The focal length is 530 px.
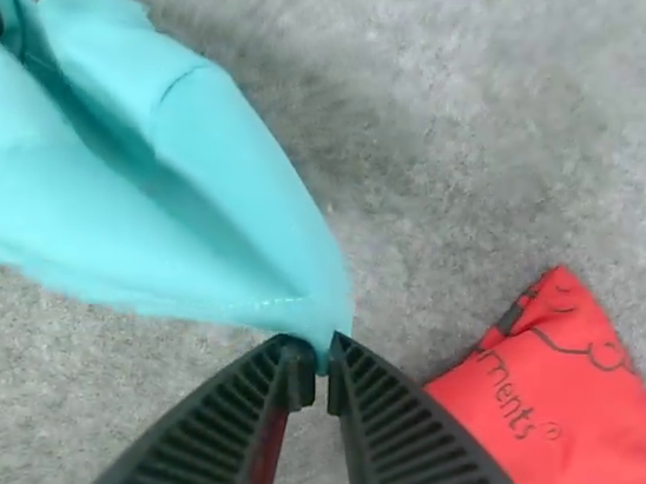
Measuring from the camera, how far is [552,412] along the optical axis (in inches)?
11.82

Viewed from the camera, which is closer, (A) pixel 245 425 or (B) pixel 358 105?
(A) pixel 245 425

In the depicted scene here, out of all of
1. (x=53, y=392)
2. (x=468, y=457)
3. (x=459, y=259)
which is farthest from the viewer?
(x=459, y=259)

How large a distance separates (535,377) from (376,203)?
134 mm

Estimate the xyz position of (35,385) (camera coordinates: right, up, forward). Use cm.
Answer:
(-14.0, -7.0, 26.7)

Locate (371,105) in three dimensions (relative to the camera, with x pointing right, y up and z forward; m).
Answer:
(0.026, 0.074, 0.287)

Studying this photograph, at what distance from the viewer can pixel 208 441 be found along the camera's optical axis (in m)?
0.093

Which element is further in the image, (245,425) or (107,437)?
(107,437)

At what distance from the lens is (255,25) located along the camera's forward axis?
0.896 feet

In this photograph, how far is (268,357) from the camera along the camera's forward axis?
4.76 inches

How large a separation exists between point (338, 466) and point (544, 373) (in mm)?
128

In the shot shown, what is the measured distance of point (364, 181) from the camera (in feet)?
0.951

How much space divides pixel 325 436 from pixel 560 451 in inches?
5.43

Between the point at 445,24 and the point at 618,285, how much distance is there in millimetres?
193

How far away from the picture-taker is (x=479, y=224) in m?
0.305

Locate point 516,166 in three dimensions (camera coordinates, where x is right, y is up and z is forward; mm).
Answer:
(113, 44, 306)

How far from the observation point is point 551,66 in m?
0.305

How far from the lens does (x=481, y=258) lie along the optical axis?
1.007ft

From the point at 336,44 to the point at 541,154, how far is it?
0.135 metres

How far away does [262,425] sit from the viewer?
0.099 metres

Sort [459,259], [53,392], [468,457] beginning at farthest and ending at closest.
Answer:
[459,259] → [53,392] → [468,457]

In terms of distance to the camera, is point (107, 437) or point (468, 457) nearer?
point (468, 457)

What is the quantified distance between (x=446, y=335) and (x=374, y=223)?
3.13 inches
